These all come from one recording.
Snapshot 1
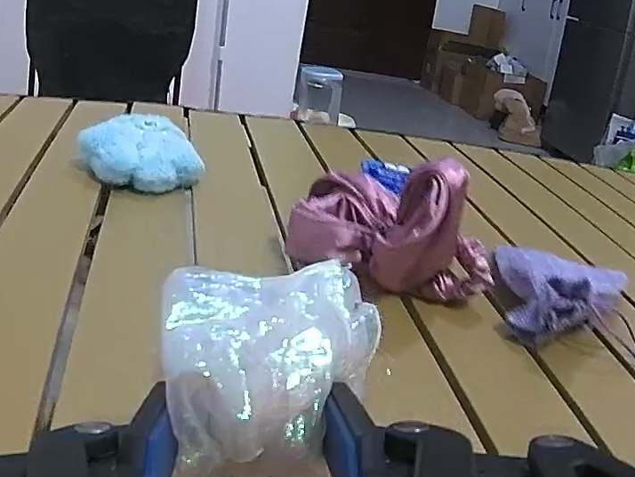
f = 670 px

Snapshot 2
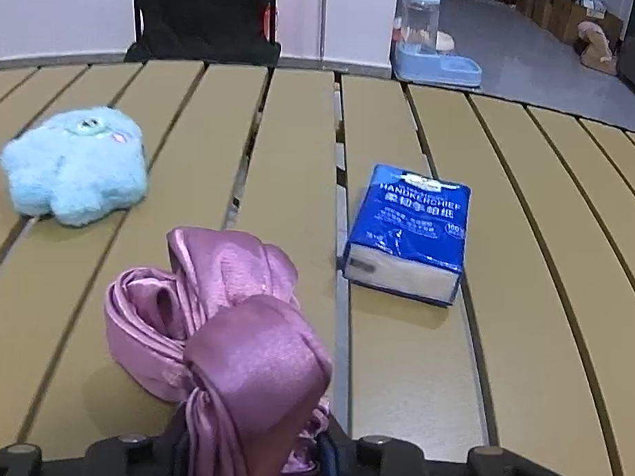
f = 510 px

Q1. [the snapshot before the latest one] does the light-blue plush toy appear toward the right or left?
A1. Left

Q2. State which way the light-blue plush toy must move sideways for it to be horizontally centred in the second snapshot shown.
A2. Right

